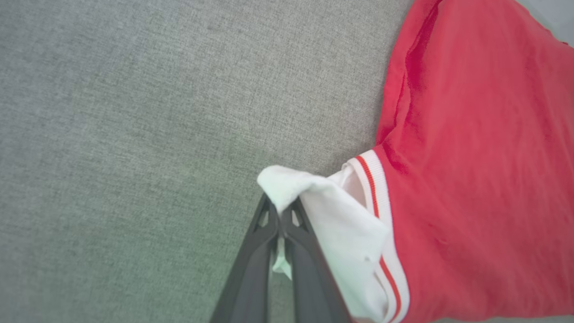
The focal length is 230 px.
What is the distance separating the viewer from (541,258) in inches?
7.30

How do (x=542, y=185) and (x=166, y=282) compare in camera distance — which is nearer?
(x=166, y=282)

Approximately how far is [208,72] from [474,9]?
20.7cm

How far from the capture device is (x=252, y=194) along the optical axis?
132 mm

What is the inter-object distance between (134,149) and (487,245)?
237 mm

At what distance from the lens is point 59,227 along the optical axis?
0.353 feet

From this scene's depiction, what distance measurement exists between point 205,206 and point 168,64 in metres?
0.079

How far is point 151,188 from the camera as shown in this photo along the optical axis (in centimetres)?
11.9

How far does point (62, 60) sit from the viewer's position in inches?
4.34

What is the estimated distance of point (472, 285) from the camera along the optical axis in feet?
0.514

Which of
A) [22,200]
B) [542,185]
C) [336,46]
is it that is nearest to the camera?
[22,200]

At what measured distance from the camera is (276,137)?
0.449 feet

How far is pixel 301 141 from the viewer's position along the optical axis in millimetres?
141

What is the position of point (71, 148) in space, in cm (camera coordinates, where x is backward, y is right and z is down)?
(-11.0, -10.5, -0.7)

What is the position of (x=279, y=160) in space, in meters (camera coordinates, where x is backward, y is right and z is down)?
(-0.137, -0.004, -0.001)

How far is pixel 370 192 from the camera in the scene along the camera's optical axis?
0.131 m

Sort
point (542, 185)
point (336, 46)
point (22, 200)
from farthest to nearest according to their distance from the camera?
1. point (542, 185)
2. point (336, 46)
3. point (22, 200)

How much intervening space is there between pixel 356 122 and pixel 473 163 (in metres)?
0.096

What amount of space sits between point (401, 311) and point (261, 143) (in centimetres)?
11.8

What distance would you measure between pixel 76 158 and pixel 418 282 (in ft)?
0.638

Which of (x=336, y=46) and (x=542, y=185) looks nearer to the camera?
(x=336, y=46)

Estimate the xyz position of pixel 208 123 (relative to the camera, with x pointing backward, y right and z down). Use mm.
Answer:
(-127, -43, -21)

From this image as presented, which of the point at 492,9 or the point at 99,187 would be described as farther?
the point at 492,9
